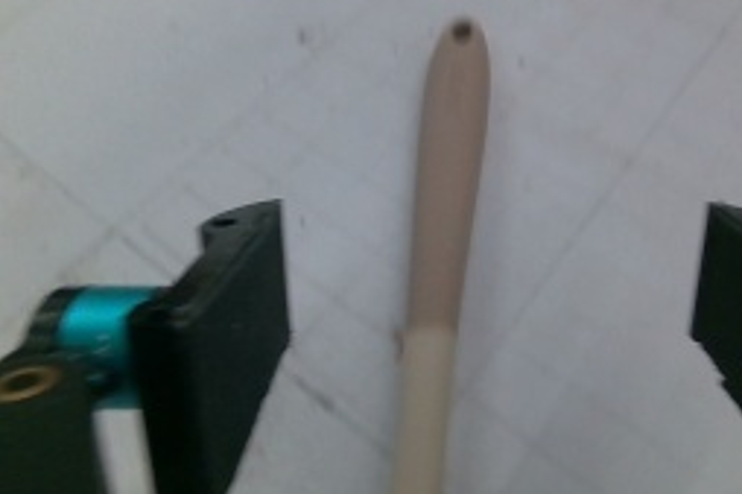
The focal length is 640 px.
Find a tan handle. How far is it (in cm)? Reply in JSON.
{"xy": [454, 112], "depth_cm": 21.5}
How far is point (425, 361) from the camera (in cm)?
17.4
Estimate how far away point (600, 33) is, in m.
0.252
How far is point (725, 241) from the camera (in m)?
0.094
